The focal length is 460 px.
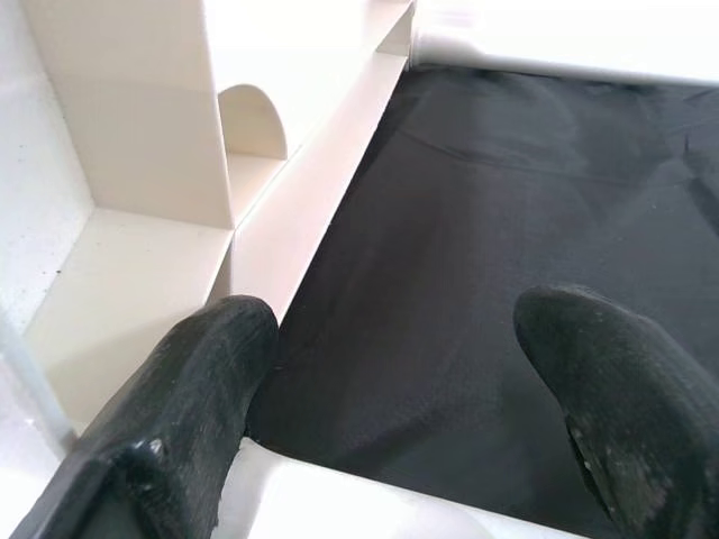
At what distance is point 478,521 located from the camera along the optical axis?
10.9 centimetres

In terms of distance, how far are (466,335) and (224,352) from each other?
0.134m

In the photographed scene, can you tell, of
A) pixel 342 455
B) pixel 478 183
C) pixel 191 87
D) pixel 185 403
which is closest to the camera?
pixel 185 403

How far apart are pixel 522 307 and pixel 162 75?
0.278 feet

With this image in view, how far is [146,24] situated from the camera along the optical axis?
0.076m

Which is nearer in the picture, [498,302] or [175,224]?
[175,224]

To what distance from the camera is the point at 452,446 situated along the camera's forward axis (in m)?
0.150

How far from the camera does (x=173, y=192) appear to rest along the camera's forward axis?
0.329 ft

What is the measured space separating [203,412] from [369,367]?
0.375 feet

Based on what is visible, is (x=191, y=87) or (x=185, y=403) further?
(x=191, y=87)

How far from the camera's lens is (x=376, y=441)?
0.498 ft

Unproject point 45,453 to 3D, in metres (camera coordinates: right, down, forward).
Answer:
(-0.047, 0.028, 0.068)

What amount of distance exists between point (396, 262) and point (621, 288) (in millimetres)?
107

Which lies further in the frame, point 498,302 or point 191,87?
point 498,302

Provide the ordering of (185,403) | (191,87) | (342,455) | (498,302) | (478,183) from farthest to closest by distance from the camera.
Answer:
(478,183) > (498,302) > (342,455) > (191,87) > (185,403)

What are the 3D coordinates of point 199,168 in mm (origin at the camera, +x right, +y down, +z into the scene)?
(-34, -20, 96)

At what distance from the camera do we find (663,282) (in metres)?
0.217

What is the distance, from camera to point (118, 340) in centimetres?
8.8

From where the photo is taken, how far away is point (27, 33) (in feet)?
0.259

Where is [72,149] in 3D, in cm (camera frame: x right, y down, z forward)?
(-6.0, -2.4, 9.4)

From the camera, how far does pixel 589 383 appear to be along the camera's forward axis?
0.074 m

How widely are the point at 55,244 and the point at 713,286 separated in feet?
0.846

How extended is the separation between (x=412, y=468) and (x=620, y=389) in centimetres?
9.2
